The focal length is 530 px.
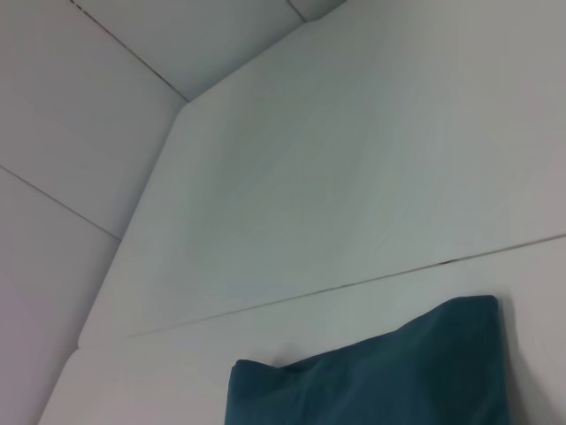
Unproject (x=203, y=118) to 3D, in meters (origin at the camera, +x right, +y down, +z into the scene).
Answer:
(-0.170, -0.193, 1.074)

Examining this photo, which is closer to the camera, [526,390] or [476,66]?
[526,390]

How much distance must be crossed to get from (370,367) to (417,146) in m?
0.246

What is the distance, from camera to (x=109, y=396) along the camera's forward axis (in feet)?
2.410

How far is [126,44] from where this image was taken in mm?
1128

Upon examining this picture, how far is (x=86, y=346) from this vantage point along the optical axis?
0.874 meters

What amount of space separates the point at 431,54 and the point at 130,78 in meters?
0.705

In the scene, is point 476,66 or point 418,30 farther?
point 418,30

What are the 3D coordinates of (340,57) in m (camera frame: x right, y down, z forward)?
(0.077, -0.235, 0.806)

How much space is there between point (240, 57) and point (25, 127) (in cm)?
42.3

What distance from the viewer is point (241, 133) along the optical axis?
2.967 ft

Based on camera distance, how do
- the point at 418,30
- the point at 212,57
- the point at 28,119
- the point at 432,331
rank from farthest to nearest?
the point at 212,57 > the point at 28,119 > the point at 418,30 > the point at 432,331

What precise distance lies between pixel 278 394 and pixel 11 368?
1.868 ft

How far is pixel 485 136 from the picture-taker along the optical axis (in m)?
0.507

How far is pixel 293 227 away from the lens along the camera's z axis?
0.646 metres

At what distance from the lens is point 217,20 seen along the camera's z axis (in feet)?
3.356

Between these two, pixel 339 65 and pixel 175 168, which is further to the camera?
pixel 175 168

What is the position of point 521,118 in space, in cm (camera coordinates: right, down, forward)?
(21.0, -8.7, 48.9)

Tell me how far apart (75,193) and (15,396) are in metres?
0.357

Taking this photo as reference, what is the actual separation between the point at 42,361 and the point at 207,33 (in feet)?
2.183

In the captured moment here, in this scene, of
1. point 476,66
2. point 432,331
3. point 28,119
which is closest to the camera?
point 432,331

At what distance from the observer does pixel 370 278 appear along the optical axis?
50.8cm

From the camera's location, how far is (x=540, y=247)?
40.3cm
